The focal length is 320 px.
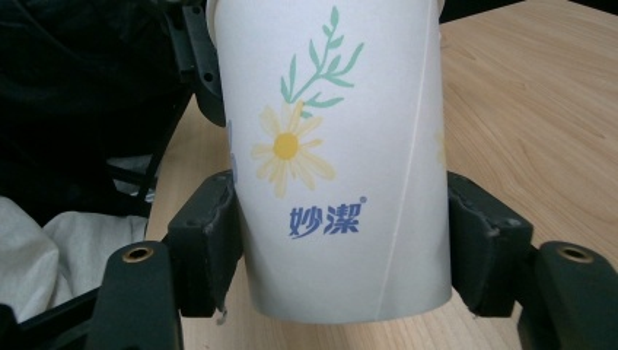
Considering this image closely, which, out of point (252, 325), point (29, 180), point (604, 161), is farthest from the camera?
point (29, 180)

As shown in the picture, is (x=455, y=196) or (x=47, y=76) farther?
(x=47, y=76)

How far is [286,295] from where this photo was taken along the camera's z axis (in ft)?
0.242

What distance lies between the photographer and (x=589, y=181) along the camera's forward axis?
0.238 meters

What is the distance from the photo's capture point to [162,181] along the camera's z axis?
0.337 metres

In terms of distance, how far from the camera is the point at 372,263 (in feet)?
0.228

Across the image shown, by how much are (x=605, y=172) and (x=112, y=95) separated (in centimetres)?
40.5

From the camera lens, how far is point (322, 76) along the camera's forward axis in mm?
65

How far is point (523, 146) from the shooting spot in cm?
27.5

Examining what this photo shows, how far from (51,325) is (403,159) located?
78 mm

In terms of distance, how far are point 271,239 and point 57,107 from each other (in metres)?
0.290

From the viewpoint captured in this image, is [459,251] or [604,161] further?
[604,161]

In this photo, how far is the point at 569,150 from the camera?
0.262m

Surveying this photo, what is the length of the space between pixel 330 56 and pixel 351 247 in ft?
0.133

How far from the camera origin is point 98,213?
1.092ft

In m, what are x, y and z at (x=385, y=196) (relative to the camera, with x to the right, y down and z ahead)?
(0.017, 0.004, 0.068)

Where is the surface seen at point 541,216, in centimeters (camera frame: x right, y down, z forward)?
(16.8, 2.9, 22.5)

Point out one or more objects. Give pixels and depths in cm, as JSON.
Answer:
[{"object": "cup", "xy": [335, 159], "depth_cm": 6.7}]
